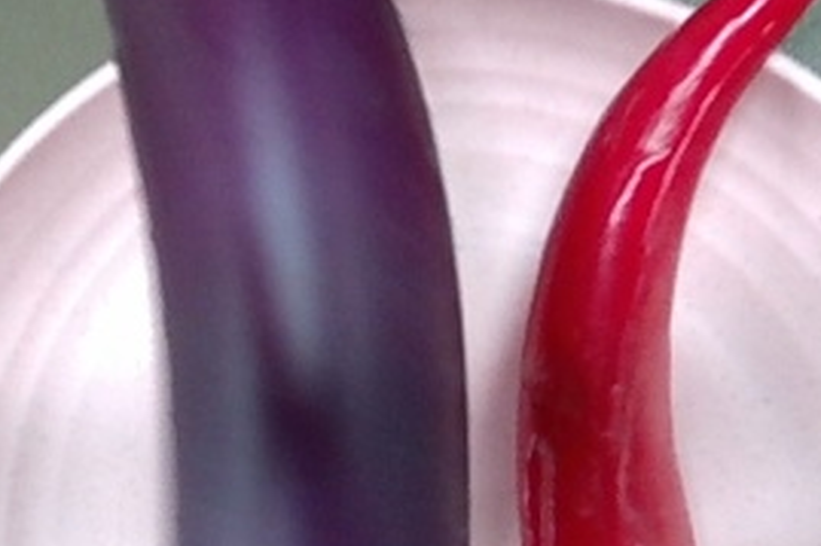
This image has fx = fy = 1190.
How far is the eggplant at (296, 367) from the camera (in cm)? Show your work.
True span ≈ 3.9 cm
Edge pixels: (168, 377), (461, 356)
Span in the image = sqrt((461 - 168)^2 + (377 - 356)^2) = 294 px
Distance = focal length * true span / span in the image = 1190 * 3.9 / 294 = 15.8 cm
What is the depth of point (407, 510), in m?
0.144
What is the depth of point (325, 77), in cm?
15.4
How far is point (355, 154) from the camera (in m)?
0.152
